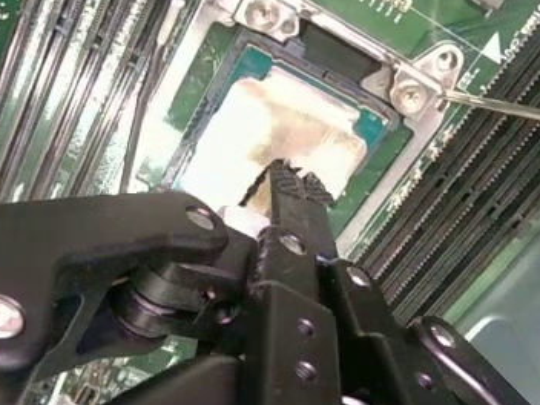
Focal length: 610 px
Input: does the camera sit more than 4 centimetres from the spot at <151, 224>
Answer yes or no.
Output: Yes
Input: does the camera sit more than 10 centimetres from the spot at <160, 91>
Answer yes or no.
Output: Yes
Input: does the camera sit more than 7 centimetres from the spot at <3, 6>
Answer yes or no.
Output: Yes
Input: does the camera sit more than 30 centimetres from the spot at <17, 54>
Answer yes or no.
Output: No
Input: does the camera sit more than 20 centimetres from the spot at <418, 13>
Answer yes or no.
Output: No
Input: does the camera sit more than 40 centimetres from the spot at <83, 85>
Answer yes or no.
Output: No
